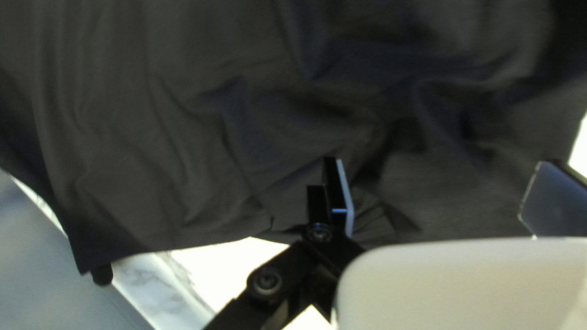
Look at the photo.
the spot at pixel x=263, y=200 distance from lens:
0.307 m
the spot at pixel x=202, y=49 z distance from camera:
0.257 m
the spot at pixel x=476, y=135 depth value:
0.218 m
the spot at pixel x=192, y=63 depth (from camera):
0.266 m
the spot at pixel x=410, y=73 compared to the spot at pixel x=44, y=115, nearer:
the spot at pixel x=410, y=73
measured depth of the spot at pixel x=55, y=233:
0.541 m
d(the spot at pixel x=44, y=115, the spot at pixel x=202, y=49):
0.226 m
